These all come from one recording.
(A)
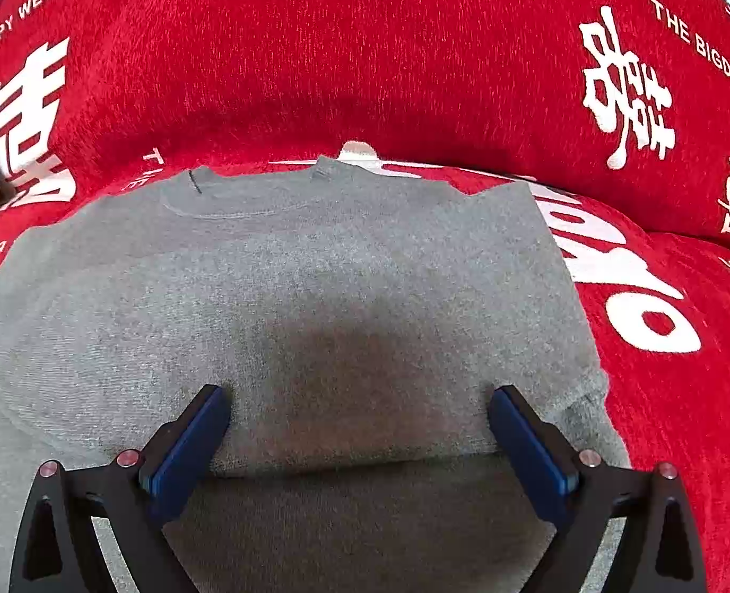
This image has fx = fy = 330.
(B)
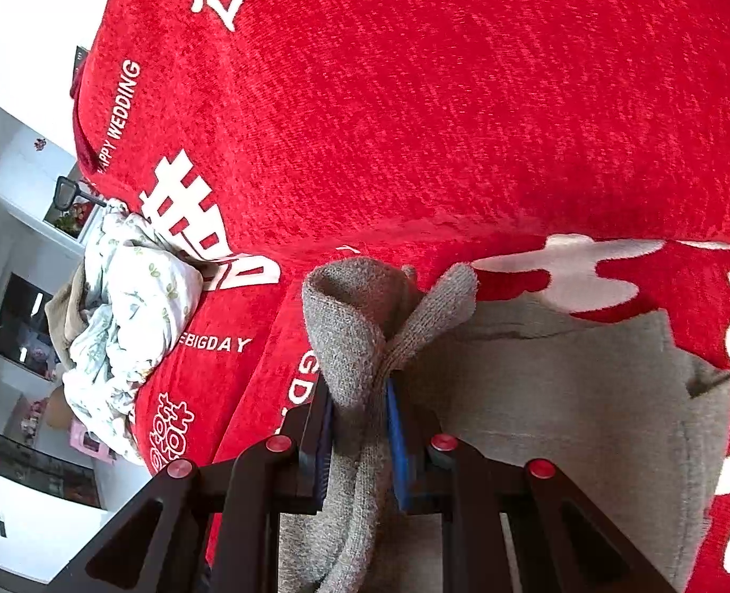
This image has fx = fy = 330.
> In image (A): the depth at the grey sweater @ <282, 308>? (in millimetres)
147
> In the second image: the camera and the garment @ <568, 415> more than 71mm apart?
yes
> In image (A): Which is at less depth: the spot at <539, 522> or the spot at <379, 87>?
spot at <539, 522>
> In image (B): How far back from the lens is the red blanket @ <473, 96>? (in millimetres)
153
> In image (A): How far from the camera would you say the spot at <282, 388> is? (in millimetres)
118
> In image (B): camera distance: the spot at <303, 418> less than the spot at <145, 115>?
yes
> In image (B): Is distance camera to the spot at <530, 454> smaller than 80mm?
no
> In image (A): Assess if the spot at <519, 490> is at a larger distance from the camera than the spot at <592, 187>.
no
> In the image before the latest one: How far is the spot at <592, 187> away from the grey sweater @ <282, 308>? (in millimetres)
369
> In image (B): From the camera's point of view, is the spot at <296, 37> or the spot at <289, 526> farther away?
spot at <296, 37>
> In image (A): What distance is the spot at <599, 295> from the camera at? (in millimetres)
178
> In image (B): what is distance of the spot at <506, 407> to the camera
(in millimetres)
198
